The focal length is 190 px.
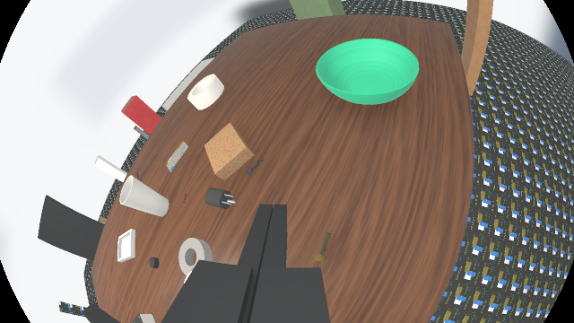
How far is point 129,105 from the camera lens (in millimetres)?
1160

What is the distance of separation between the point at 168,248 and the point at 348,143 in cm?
40.5

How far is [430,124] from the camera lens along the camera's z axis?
0.763 feet

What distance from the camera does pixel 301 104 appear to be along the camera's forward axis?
35.9 cm

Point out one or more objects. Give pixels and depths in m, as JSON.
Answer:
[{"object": "charger", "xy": [219, 197], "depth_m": 0.286}, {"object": "cup", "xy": [143, 197], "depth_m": 0.307}, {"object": "bowl", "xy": [368, 70], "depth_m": 0.331}, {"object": "bolt", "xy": [323, 250], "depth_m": 0.207}, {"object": "box", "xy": [228, 152], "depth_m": 0.328}, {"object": "cap", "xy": [154, 262], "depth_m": 0.293}]

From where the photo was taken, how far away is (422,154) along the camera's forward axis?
219mm

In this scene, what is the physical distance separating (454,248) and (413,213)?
0.074m

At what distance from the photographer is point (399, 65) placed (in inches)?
11.04

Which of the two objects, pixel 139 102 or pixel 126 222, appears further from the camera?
pixel 139 102

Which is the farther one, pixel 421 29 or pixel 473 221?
pixel 473 221

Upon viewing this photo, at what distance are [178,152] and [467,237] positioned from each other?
144.3 cm

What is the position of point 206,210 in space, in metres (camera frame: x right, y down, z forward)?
(-0.149, 0.091, 0.321)

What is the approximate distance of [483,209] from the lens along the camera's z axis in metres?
0.679

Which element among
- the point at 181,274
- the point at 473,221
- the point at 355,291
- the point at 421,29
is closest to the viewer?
the point at 355,291

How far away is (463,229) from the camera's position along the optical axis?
0.150 meters

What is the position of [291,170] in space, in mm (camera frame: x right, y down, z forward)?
(8, 15, 292)

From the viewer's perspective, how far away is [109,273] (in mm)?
363

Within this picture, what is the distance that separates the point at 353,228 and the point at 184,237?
1.006ft
